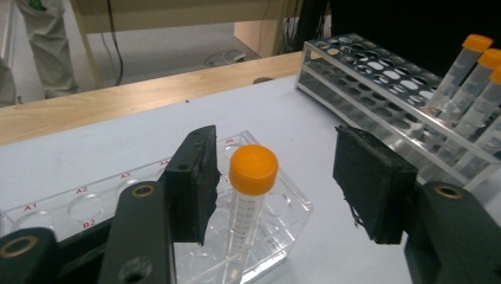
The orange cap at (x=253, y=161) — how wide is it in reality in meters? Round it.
~0.02 metres
